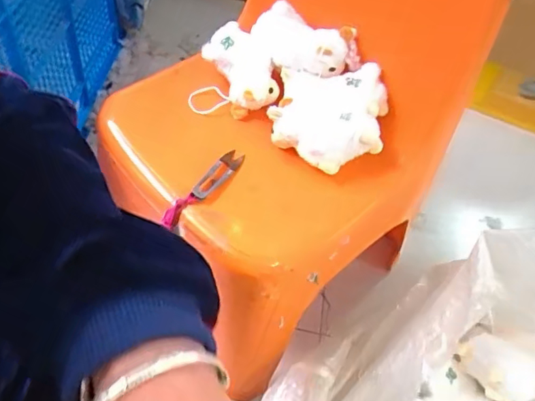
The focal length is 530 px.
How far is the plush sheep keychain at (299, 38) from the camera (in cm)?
66.4
